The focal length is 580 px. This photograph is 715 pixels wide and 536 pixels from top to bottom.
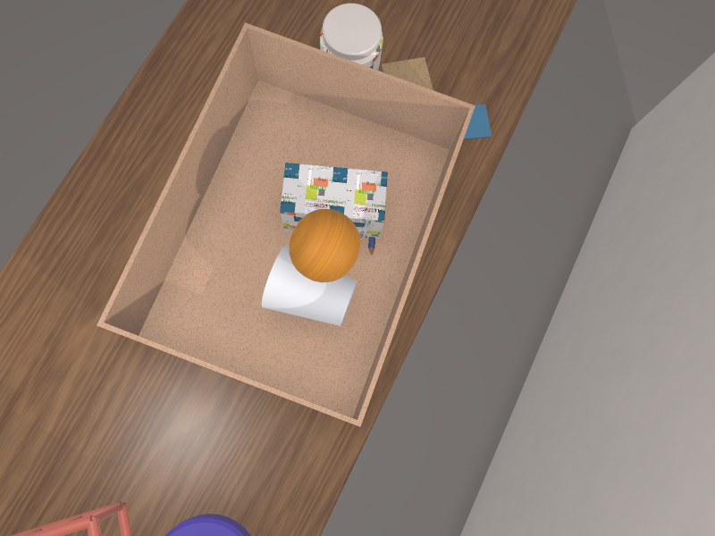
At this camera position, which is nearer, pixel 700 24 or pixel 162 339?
pixel 162 339

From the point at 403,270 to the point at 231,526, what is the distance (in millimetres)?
372

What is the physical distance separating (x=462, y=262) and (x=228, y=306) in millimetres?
883

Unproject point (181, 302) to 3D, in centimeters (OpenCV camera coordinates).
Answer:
(-22.6, 4.4, 74.1)

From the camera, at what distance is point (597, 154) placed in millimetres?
1597

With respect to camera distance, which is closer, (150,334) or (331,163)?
(150,334)

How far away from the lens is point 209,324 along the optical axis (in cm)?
73.6

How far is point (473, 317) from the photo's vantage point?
4.828ft

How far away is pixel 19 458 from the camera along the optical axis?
69.0cm

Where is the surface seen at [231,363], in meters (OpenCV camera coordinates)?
(-0.158, 0.120, 0.726)

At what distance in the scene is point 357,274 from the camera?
76.1 cm

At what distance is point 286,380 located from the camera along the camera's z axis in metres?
0.72

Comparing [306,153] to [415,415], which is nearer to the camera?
[306,153]

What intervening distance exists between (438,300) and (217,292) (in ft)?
2.72

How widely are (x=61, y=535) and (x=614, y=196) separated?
1.38m

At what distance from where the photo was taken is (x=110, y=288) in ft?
2.44

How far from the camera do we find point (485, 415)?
1.42m
